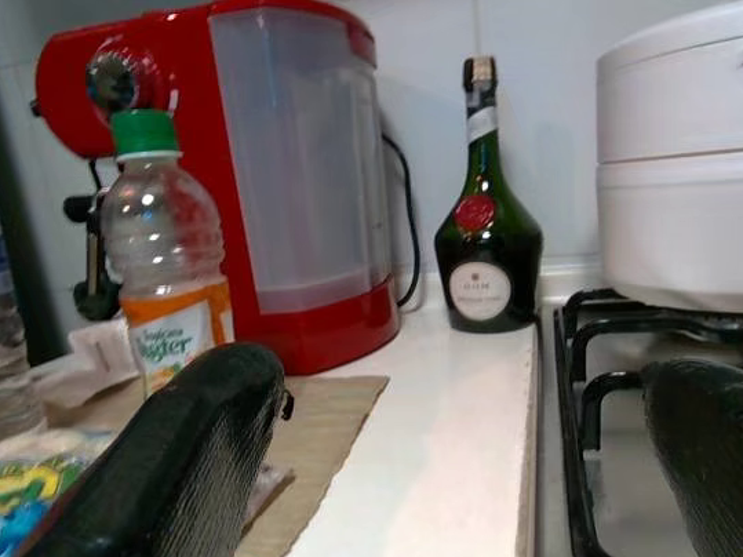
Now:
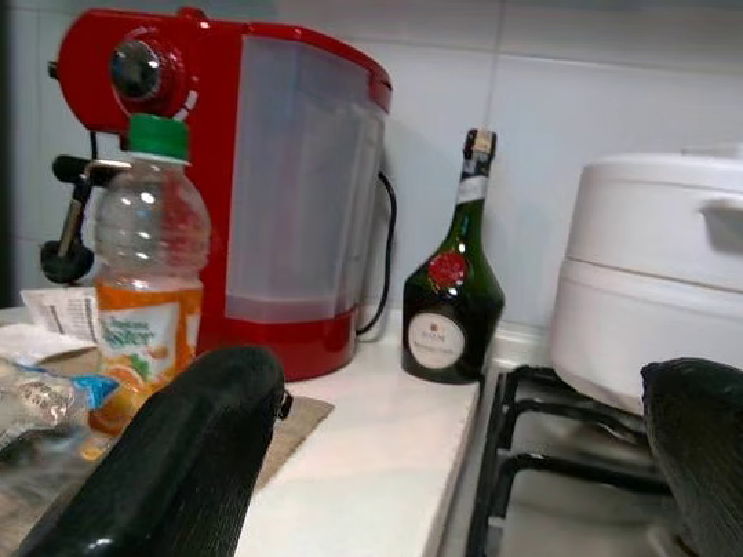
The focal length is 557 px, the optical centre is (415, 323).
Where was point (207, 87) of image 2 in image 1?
[186, 82]
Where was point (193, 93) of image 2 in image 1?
[174, 92]
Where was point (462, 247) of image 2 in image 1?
[485, 185]
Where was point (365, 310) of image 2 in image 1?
[401, 280]
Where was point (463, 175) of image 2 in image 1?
[469, 111]
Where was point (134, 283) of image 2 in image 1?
[156, 291]
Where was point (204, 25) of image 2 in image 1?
[169, 18]
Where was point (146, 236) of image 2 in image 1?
[156, 238]
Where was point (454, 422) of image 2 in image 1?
[518, 367]
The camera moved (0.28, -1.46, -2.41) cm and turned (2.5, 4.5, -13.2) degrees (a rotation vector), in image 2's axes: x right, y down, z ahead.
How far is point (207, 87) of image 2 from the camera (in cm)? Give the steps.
In image 1: (186, 82)
Lens distortion: small
Corrected for the turn = (186, 82) rotated by (-2.5, -4.5, 13.2) degrees = (199, 52)
Parallax in y = 52 − 87 = -35 px
Pixels from centre = 52 − 323 = -271 px
Depth = (focal length × move down − pixels from centre × move ahead) / parallax = (557 × (-1.46) − (-271) × (-2.41)) / (-35) = (-813.22 − 653.11) / (-35) = -1466.33 / (-35) = 41.9 cm
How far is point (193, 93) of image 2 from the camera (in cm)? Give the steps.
In image 1: (174, 92)
Lens distortion: small
Corrected for the turn = (174, 92) rotated by (-2.5, -4.5, 13.2) degrees = (184, 58)
Parallax in y = 58 − 93 = -35 px
Pixels from centre = 58 − 323 = -265 px
Depth = (focal length × move down − pixels from centre × move ahead) / parallax = (557 × (-1.46) − (-265) × (-2.41)) / (-35) = (-813.22 − 638.65) / (-35) = -1451.87 / (-35) = 41.5 cm
